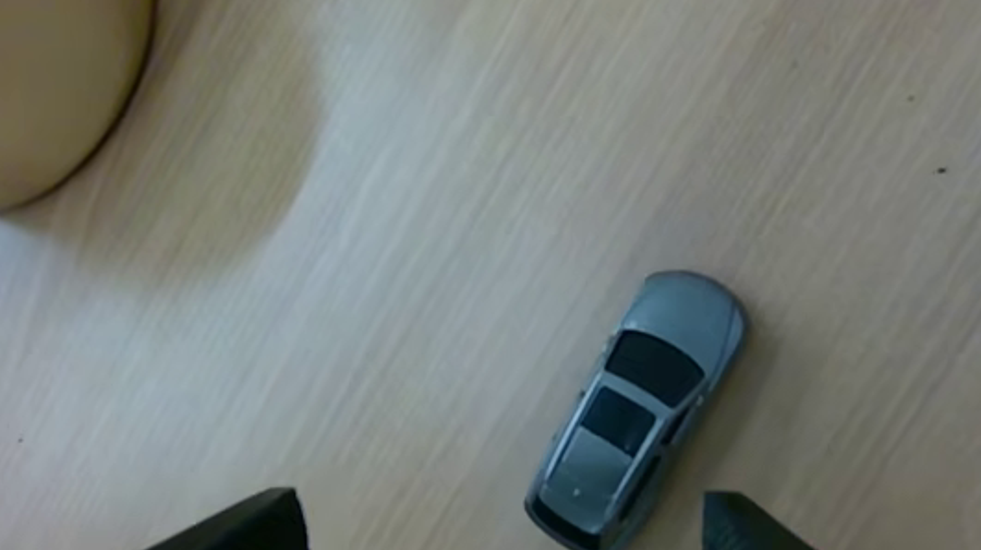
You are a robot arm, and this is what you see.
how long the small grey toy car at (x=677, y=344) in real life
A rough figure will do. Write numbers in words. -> six centimetres
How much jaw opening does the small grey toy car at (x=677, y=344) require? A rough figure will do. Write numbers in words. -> two centimetres
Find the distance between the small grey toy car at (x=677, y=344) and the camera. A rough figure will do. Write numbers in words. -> fifteen centimetres
